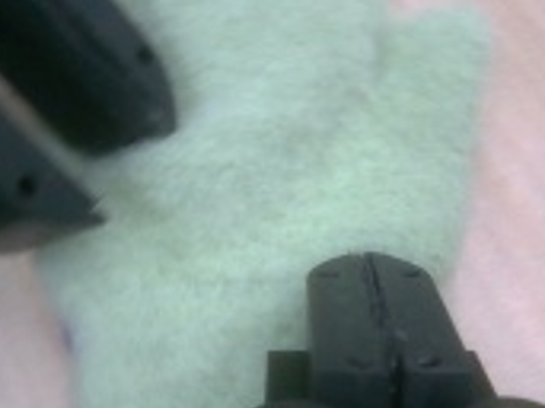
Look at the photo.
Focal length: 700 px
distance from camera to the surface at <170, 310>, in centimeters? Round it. About 11 centimeters
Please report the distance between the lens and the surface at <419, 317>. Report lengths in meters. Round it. About 0.08 meters
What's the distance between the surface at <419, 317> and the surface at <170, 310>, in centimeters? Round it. About 4 centimeters
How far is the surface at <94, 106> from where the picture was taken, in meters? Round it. About 0.11 meters
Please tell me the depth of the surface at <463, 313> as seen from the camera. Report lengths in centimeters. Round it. About 12 centimeters
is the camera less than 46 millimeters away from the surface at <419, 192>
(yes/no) No
